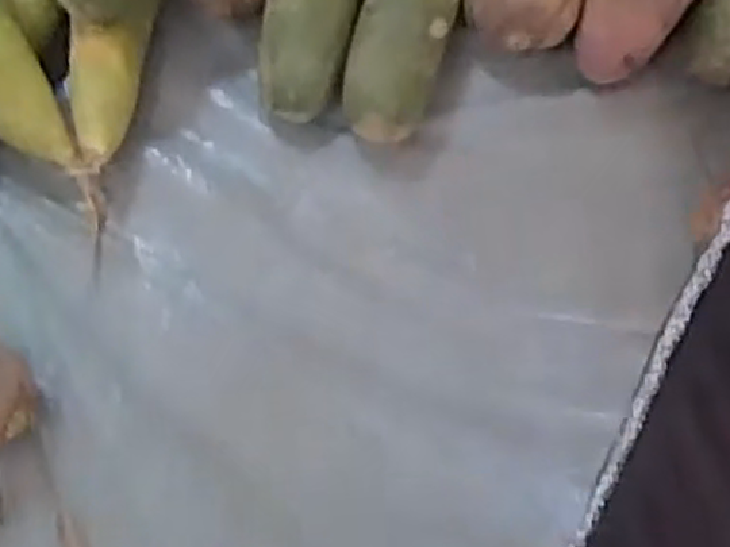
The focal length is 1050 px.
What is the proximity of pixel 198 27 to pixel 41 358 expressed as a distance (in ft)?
0.833

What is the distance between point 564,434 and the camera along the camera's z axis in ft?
2.118

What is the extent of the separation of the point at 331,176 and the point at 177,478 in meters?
0.221

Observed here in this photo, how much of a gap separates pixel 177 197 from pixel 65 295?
0.315 ft

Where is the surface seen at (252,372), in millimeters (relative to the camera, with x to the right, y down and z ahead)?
(-71, 62, 661)

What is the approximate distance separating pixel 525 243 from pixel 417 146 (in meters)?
0.098

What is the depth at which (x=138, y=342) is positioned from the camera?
663mm

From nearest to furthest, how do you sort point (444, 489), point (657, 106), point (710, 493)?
1. point (710, 493)
2. point (444, 489)
3. point (657, 106)

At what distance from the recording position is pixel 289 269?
2.241ft

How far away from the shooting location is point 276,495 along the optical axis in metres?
0.638

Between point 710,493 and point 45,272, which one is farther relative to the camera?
point 45,272

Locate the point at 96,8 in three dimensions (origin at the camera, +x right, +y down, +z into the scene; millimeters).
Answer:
(-165, -163, 649)

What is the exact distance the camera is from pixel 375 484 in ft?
2.096

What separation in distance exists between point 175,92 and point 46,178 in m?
0.104

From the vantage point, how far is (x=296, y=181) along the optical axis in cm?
70.6

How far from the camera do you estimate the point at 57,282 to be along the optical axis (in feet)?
2.207

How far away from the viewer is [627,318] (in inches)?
26.25

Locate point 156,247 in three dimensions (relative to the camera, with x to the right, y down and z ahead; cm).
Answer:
(-13.6, -1.7, 68.5)

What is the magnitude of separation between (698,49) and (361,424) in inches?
13.14

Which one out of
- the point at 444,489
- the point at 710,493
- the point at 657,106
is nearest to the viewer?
the point at 710,493

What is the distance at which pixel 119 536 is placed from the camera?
631 millimetres

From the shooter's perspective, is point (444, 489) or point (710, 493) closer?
point (710, 493)
